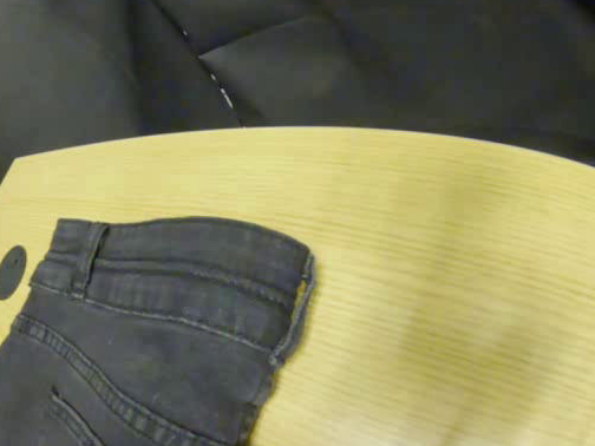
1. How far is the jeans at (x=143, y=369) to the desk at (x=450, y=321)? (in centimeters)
12.6 cm
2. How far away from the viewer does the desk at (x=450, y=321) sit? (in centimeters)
12.9 cm
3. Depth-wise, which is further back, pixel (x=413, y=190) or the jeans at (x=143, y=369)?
Pixel (x=413, y=190)
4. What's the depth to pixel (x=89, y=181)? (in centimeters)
27.3 cm
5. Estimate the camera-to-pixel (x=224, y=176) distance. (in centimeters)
21.0 cm
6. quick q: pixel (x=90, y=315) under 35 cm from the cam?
Yes
